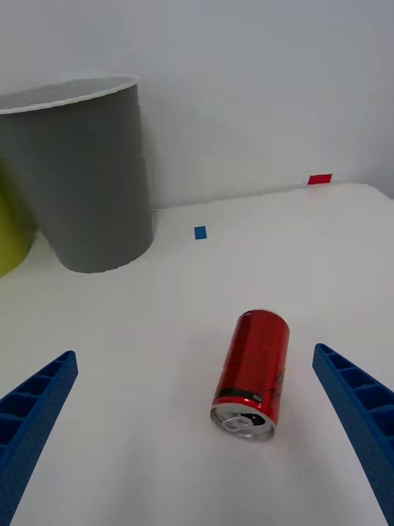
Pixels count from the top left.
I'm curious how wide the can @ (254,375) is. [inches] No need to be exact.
That'd be about 2 in.
